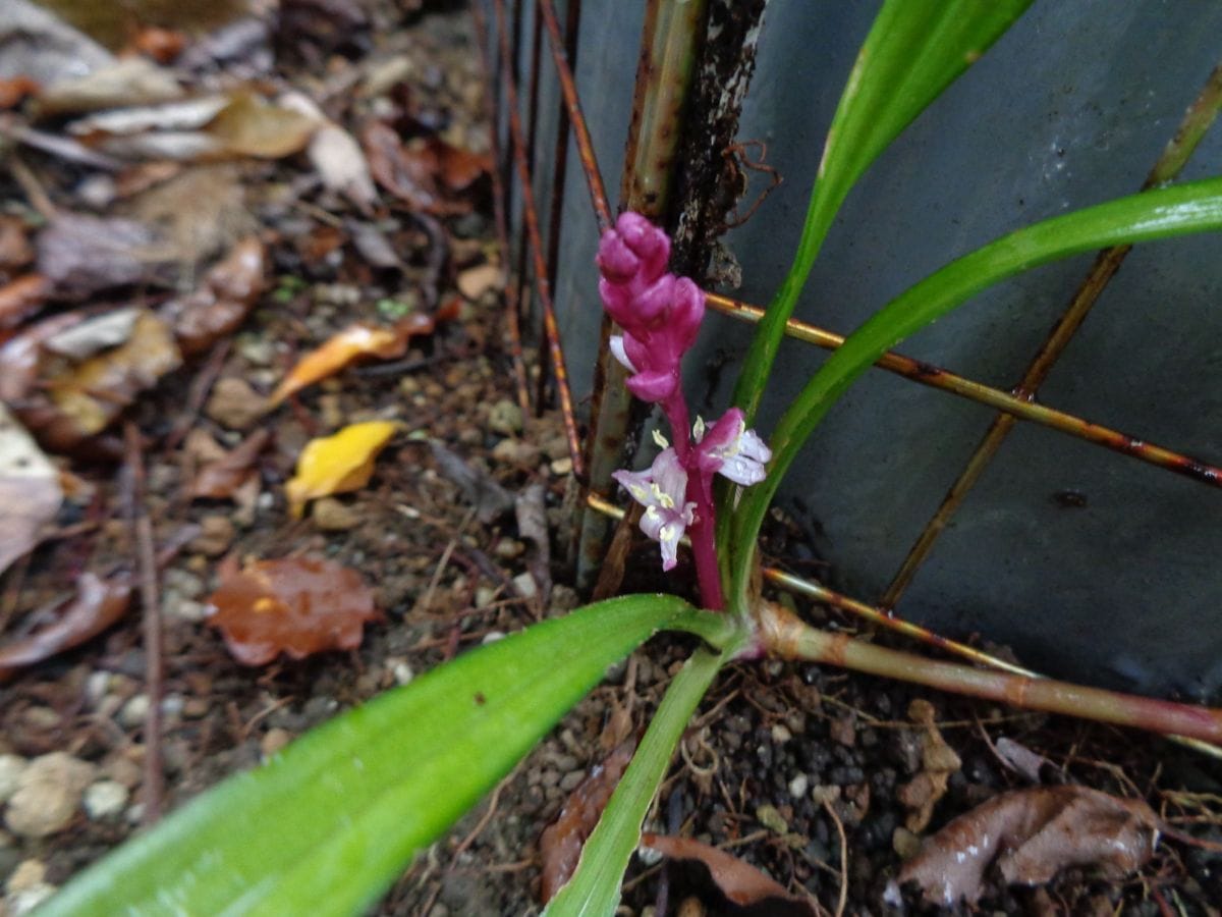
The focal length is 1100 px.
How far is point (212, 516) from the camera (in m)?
0.214
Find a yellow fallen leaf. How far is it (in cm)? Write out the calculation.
Position in the image: (337, 463)
Endpoints: (288, 497), (396, 423)
Size in the image = √((396 − 288)² + (497 − 423)²) = 131 px
Actual size ≈ 2.6 cm
Depth = focal length × actual size / size in the image = 1100 × 2.6 / 131 = 21.8 cm
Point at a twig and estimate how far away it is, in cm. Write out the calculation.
Position in the image: (149, 634)
Endpoints: (134, 424), (157, 820)
Size in the image = √((157 − 134)² + (820 − 424)²) = 397 px
Actual size ≈ 6.9 cm
Depth = focal length × actual size / size in the image = 1100 × 6.9 / 397 = 19.1 cm
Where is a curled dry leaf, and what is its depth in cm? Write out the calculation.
Position in the image: (358, 348)
Endpoints: (273, 392), (456, 307)
Size in the image = √((456 − 273)² + (392 − 307)²) = 202 px
Actual size ≈ 4.4 cm
Depth = focal length × actual size / size in the image = 1100 × 4.4 / 202 = 24.0 cm
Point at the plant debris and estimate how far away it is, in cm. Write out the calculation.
Position in the image: (1033, 840)
Endpoints: (903, 867), (1157, 818)
Size in the image = √((1157 − 903)² + (867 − 818)²) = 259 px
Actual size ≈ 3.9 cm
Depth = focal length × actual size / size in the image = 1100 × 3.9 / 259 = 16.6 cm
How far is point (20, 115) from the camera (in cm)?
27.0
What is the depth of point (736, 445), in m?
0.142
